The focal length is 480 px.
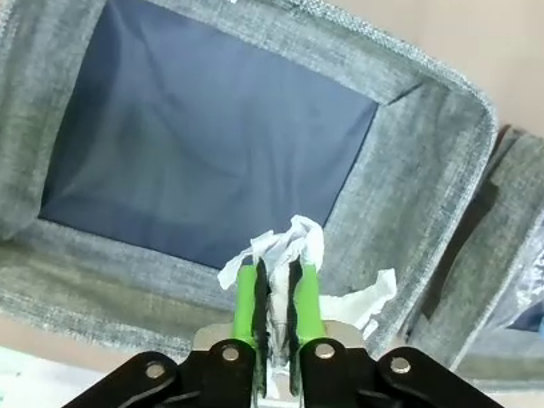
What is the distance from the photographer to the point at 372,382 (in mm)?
104

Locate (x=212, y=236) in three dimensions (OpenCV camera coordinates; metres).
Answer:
(-0.043, 0.024, 0.350)

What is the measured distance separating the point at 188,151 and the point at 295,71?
0.296 feet

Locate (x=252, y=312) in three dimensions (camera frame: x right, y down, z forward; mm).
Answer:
(-5, 29, 128)

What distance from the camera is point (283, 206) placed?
0.35 metres

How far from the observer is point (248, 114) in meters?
0.32

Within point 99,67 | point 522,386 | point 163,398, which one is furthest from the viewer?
point 522,386

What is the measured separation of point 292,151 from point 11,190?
19.7 centimetres

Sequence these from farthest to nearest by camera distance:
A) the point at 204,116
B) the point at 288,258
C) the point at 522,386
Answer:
the point at 522,386, the point at 204,116, the point at 288,258

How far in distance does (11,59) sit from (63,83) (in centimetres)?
5.4

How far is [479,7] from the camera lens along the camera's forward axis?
1.114 feet

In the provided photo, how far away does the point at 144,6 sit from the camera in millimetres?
276

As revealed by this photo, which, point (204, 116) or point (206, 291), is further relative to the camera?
point (206, 291)

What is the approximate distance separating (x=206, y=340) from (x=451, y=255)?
328 mm

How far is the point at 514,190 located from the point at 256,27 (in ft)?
0.76

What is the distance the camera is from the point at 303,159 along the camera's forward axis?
34.5cm

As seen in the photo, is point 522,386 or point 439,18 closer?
point 439,18

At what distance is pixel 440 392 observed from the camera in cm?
9.5

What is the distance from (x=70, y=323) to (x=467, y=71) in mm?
343

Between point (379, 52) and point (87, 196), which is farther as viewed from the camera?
point (87, 196)

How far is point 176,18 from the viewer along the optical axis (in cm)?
28.4

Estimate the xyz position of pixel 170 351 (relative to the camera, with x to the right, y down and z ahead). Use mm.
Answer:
(-63, 93, 291)

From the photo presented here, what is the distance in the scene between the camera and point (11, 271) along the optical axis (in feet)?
0.90
